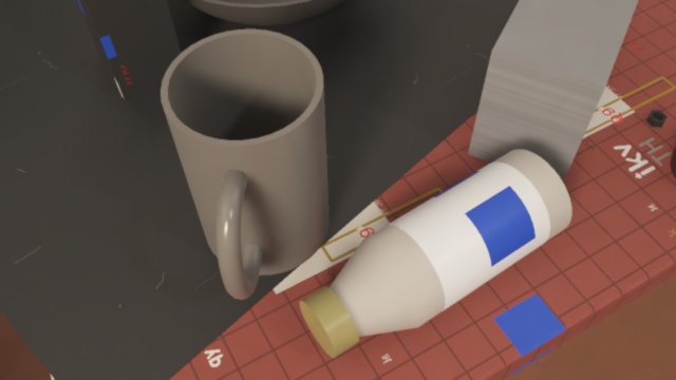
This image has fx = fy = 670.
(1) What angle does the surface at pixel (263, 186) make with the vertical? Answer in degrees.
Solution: 0 deg
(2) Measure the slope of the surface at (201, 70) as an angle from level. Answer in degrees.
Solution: 90 deg
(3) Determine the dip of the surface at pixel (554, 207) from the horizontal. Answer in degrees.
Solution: 50 deg
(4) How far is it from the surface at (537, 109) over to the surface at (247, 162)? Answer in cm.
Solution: 16.0 centimeters
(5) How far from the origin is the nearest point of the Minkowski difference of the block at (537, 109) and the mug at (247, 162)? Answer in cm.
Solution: 9.1 centimeters
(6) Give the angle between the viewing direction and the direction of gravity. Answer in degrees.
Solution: 36 deg
